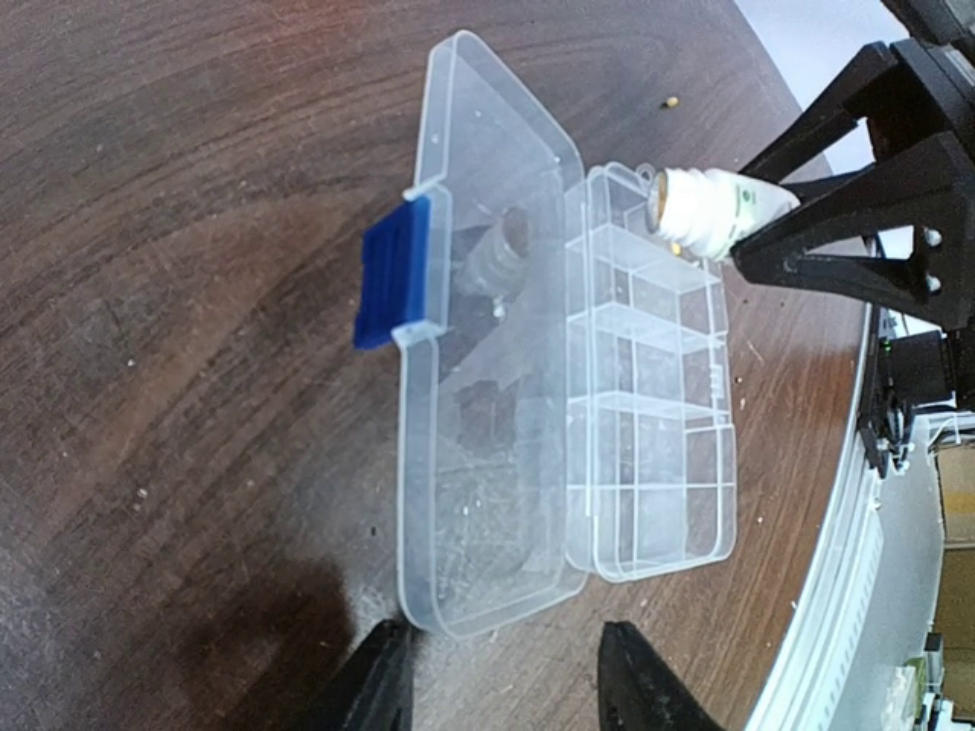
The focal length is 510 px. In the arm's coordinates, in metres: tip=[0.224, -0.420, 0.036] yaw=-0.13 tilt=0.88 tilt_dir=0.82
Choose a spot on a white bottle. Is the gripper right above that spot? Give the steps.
White bottle: at (703, 212)
Going straight down, the gripper lands at: (441, 621)
Error right in the image: about 0.057 m
Error up in the image: about 0.111 m
Image right, in the arm's axes = (cos(yaw), sin(yaw)) = (cos(-0.13), sin(-0.13)) = (0.992, -0.130)
Image up, in the arm's axes = (-sin(yaw), cos(yaw)) = (0.130, 0.992)
Move = error right * image right + error up * image up = 0.057 * (0.992, -0.130) + 0.111 * (0.130, 0.992) = (0.071, 0.103) m
New position = tip + move = (0.224, -0.420) + (0.071, 0.103) = (0.295, -0.317) m
Length of the move = sqrt(0.071^2 + 0.103^2) = 0.125 m
Lined up (within 0.02 m)? 0.125 >= 0.02, so no
